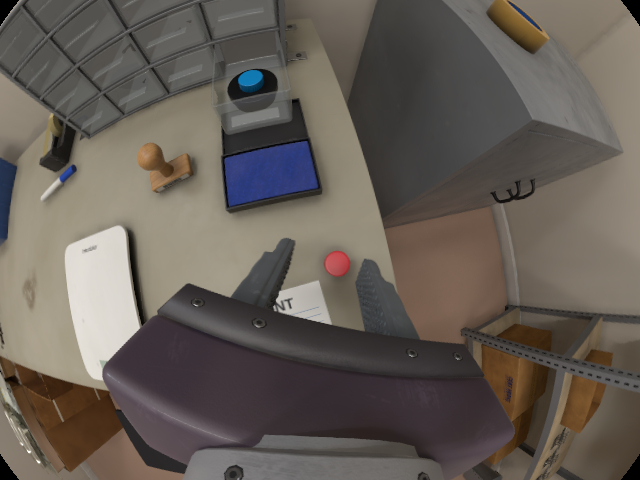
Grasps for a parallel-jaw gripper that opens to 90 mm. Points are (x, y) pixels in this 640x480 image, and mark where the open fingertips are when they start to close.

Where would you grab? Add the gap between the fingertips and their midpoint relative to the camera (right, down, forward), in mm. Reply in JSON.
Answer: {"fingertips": [[334, 243], [339, 285]], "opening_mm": 48, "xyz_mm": [19, 27, 258]}

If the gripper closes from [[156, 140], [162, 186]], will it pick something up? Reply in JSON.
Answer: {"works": true}

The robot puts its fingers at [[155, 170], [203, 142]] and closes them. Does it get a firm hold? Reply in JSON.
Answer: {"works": false, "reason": "finger_hits_object"}

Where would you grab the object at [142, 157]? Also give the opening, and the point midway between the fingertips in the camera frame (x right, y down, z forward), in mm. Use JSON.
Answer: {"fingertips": [[137, 178], [180, 146]], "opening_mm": 67, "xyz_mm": [-187, -90, 212]}

